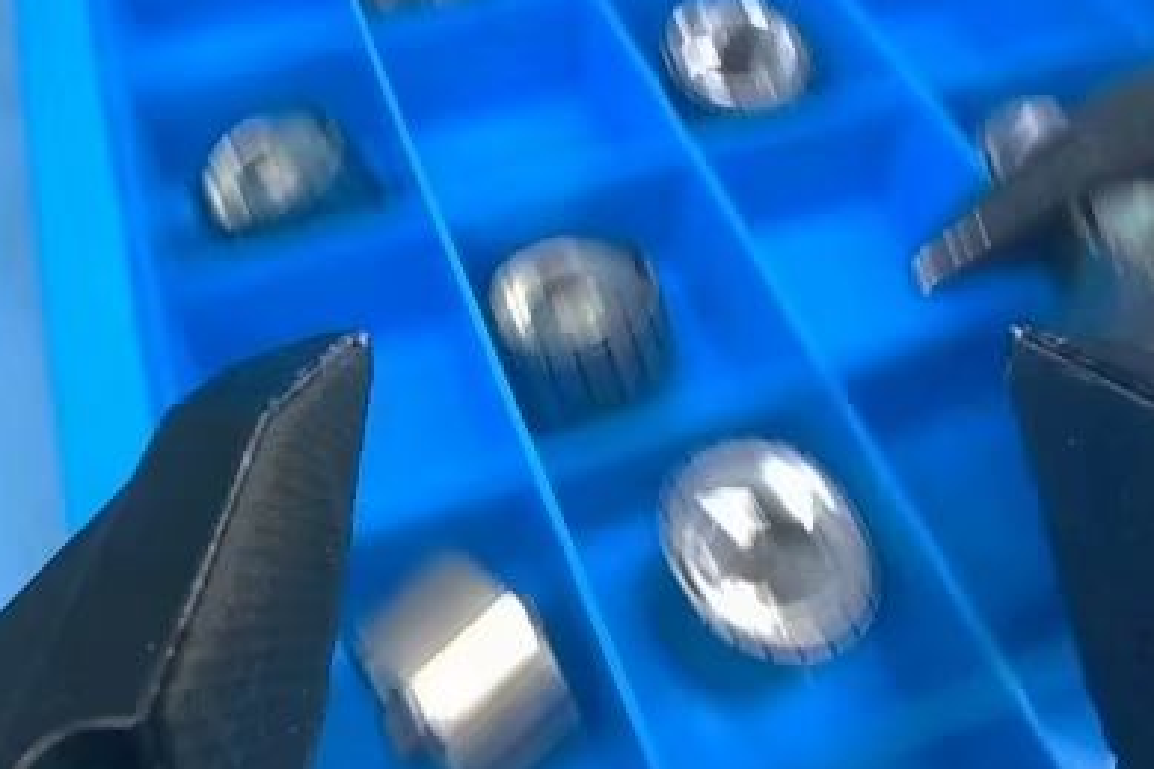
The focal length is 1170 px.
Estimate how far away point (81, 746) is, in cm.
5.9
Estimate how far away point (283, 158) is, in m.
0.239
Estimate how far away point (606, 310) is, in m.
0.215
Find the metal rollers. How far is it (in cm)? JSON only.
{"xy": [571, 322], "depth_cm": 21.3}
